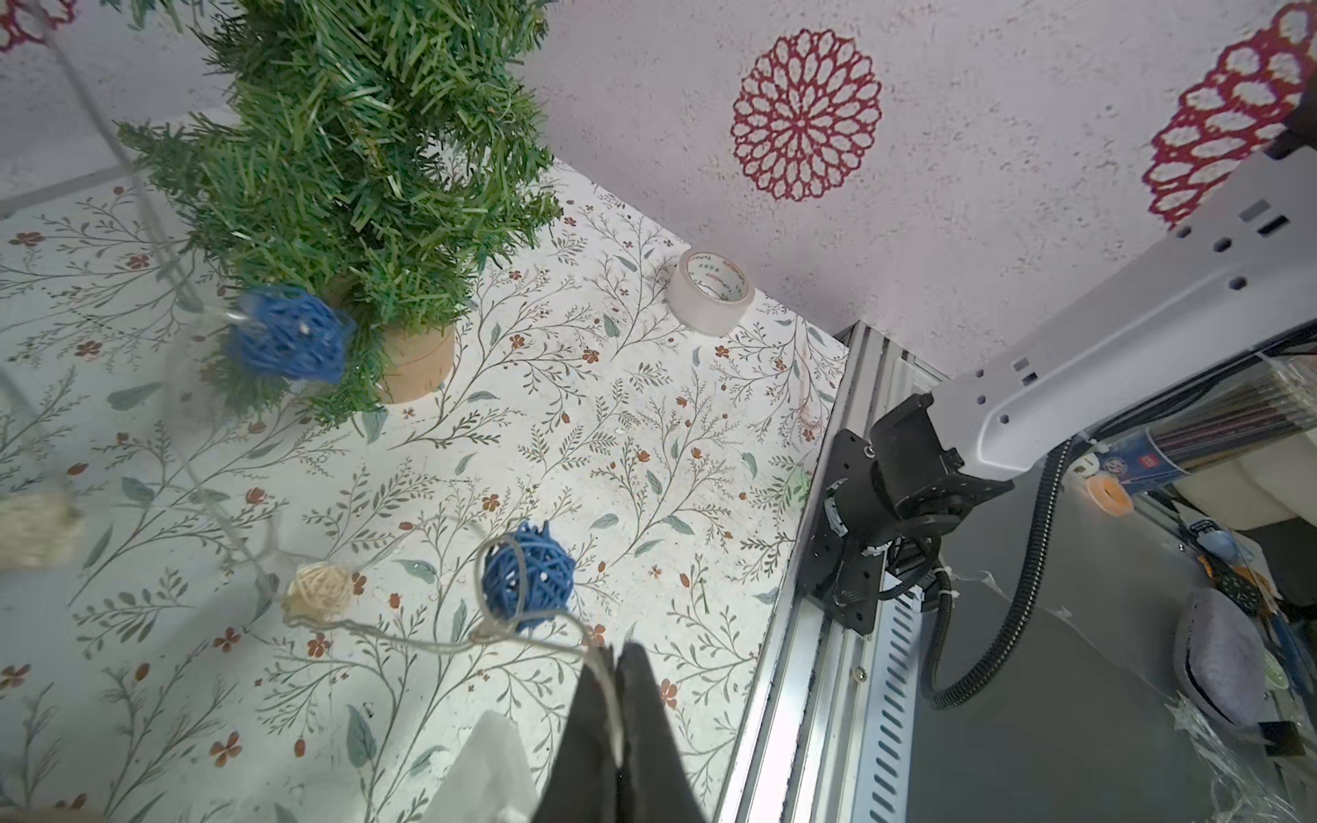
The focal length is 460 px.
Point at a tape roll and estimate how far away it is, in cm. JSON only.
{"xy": [710, 313], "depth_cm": 52.5}
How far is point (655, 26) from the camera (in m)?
0.576
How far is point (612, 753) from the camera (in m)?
0.065
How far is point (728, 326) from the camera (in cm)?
54.0
